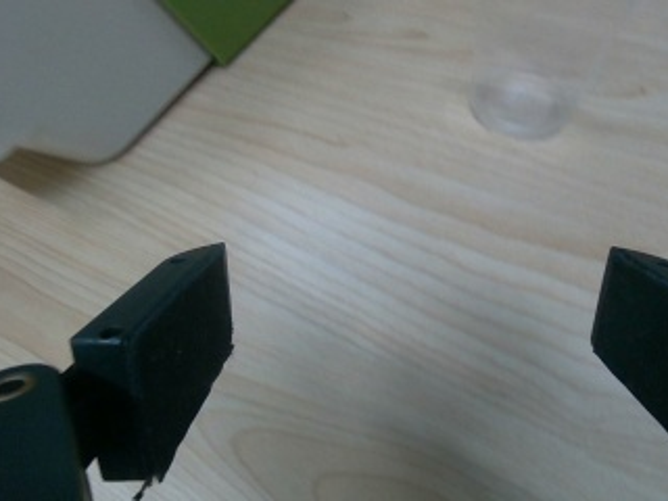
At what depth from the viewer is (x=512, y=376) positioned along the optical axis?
0.15 metres

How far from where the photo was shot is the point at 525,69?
0.18m

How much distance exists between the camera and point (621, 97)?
8.41 inches

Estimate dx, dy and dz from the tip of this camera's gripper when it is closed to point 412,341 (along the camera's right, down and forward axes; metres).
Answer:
(0.011, 0.026, 0.049)

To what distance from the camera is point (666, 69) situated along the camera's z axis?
0.726ft

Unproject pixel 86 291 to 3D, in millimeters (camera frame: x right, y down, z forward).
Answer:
(-97, 16, 185)

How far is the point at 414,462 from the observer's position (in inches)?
5.52

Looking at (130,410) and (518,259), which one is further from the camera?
(518,259)

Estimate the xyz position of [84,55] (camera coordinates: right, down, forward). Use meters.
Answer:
(-0.098, -0.077, 0.186)

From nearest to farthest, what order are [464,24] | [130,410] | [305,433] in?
[130,410], [305,433], [464,24]

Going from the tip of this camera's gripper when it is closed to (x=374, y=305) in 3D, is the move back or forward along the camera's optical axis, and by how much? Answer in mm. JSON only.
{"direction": "forward", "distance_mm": 57}

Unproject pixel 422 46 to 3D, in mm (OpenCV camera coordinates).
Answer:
(50, -113, 249)

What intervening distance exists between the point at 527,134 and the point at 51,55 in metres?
0.20

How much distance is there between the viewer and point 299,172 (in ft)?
0.68

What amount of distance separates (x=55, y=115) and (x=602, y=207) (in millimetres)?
224

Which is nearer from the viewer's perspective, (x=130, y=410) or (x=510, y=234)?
(x=130, y=410)

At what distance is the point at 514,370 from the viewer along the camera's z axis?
0.495 ft

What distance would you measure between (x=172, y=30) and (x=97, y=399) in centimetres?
20.0

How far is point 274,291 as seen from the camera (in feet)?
0.58

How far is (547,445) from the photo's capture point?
13.8cm

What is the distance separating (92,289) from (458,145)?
167mm

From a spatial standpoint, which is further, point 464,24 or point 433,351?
point 464,24

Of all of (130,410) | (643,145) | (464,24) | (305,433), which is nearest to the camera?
(130,410)

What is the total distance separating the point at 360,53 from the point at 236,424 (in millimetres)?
199

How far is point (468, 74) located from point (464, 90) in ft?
0.05

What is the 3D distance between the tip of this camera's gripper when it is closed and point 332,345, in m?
0.06

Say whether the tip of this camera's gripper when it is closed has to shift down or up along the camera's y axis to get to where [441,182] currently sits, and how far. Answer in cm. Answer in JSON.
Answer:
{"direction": "up", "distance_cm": 3.6}
